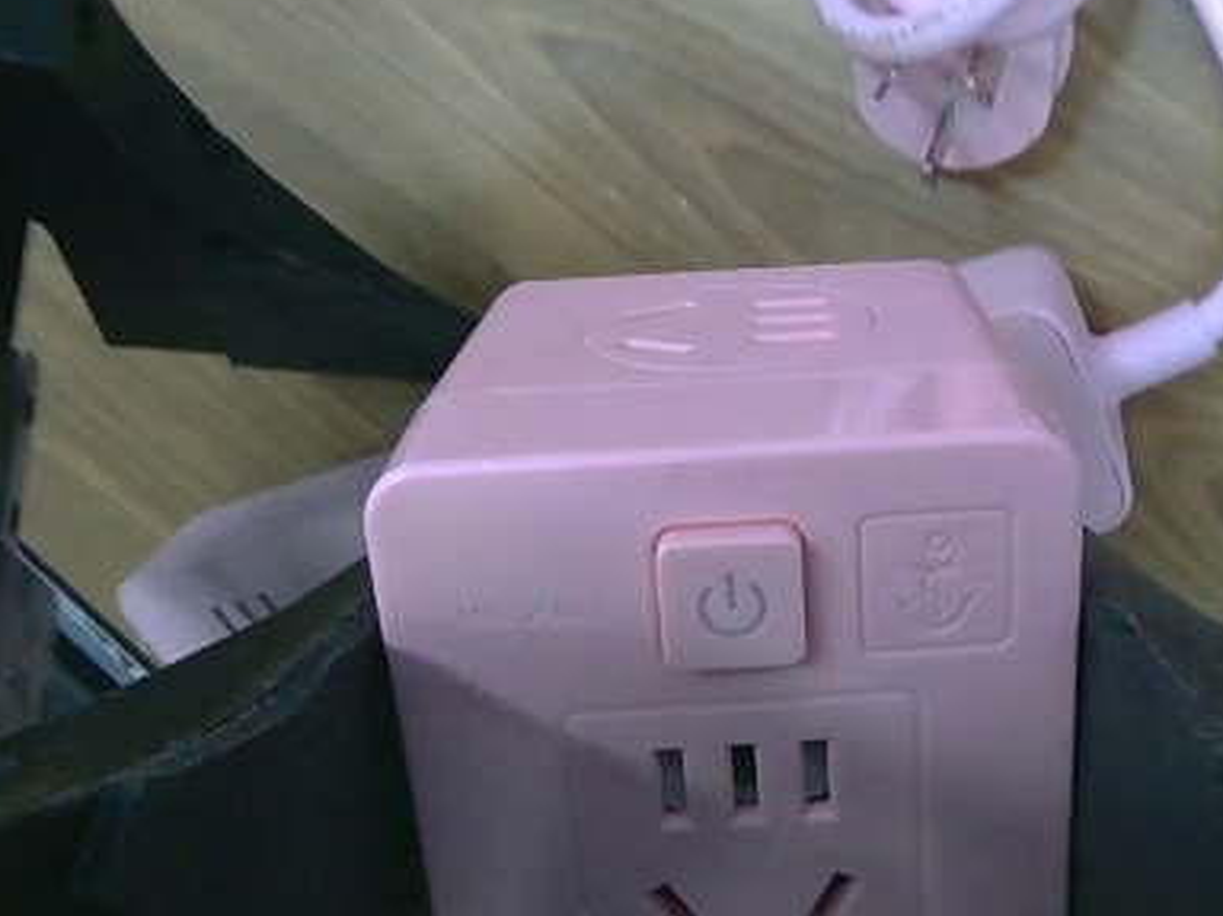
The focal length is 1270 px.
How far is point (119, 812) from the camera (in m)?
0.070
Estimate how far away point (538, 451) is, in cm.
10.3
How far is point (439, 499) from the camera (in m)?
0.102
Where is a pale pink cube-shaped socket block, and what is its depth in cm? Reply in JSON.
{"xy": [729, 534], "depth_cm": 10.2}
